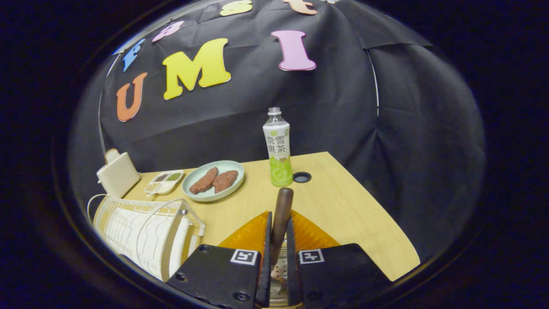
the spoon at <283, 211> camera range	11 centimeters
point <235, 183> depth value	37 centimeters
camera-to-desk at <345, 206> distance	25 centimeters
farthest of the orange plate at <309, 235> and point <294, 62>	point <294, 62>
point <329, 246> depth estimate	7 centimeters
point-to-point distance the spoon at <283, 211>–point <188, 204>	19 centimeters
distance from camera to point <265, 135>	31 centimeters
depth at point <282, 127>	29 centimeters
